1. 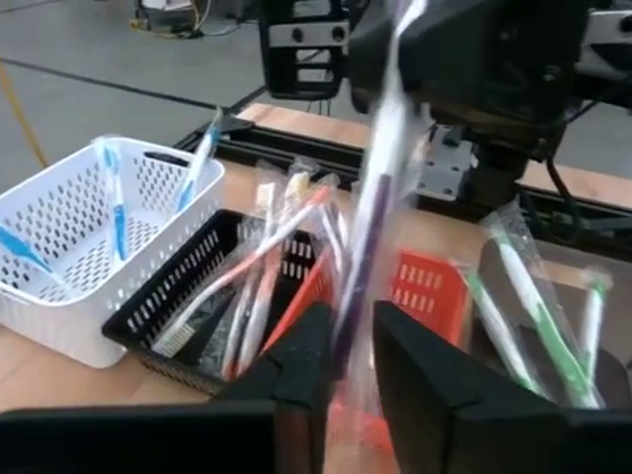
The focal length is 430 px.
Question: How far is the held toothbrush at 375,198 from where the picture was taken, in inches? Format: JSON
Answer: {"result_in": 4.1}

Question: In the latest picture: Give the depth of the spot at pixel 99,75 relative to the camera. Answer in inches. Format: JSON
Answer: {"result_in": 124.0}

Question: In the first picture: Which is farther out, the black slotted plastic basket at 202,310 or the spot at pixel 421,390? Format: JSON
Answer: {"result": "black slotted plastic basket at 202,310"}

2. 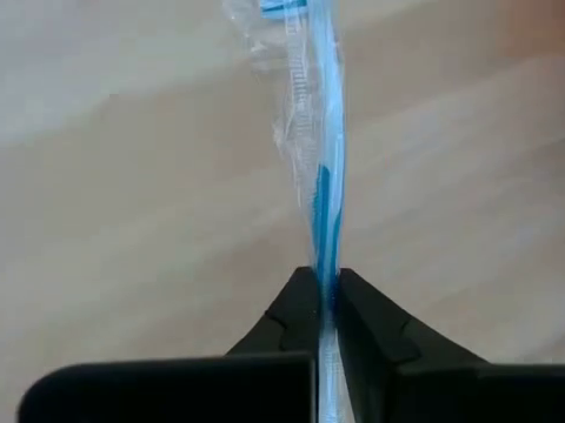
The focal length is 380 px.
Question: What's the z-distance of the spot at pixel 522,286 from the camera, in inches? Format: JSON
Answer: {"result_in": 7.0}

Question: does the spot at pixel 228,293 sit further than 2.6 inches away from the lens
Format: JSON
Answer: {"result": true}

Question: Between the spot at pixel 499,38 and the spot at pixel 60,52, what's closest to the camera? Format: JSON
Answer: {"result": "spot at pixel 60,52"}

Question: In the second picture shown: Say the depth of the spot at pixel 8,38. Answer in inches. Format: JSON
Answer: {"result_in": 6.1}

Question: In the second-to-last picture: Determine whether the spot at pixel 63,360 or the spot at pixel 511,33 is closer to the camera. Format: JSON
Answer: {"result": "spot at pixel 511,33"}

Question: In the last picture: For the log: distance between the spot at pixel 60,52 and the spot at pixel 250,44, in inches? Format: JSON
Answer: {"result_in": 3.1}

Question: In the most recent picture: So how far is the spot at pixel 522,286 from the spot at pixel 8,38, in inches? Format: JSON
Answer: {"result_in": 9.8}

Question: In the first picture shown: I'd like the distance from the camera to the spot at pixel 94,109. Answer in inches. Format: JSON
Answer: {"result_in": 107.1}

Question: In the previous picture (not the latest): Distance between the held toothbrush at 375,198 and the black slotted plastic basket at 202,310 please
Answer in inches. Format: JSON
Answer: {"result_in": 9.8}

